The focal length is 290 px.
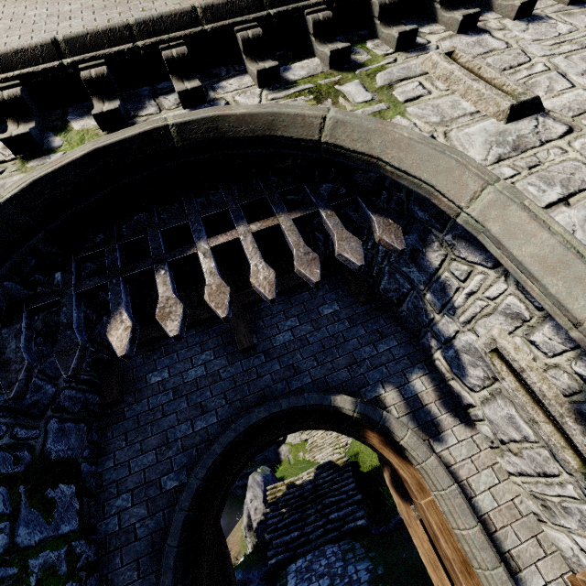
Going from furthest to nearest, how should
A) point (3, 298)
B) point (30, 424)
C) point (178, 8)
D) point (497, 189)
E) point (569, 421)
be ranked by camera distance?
point (178, 8)
point (30, 424)
point (3, 298)
point (569, 421)
point (497, 189)

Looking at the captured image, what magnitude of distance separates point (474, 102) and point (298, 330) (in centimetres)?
370

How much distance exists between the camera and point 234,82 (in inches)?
154

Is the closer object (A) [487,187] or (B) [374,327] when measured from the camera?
(A) [487,187]

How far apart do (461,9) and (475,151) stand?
3107 millimetres

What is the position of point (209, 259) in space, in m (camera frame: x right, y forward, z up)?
(-0.92, 3.23, 0.37)

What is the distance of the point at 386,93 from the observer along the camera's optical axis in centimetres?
354

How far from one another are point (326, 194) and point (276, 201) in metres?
0.89

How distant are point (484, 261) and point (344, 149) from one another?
5.78 ft

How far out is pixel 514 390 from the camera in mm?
2975

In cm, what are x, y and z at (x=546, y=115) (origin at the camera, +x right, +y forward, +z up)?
(271, 313, 189)

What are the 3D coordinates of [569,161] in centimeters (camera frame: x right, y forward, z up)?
(261, 277, 124)

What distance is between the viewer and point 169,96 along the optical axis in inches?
151

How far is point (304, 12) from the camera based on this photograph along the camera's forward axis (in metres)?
4.00

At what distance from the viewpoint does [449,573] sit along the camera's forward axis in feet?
12.3

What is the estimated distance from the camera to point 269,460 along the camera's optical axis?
2191 cm

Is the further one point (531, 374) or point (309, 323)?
point (309, 323)

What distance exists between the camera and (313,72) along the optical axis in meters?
3.91

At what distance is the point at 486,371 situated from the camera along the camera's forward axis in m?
3.35

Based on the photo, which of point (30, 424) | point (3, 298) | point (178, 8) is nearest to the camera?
point (3, 298)

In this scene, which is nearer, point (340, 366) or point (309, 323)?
point (340, 366)

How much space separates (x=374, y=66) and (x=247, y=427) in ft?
16.7

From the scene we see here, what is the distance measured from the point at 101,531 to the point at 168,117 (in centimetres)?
500
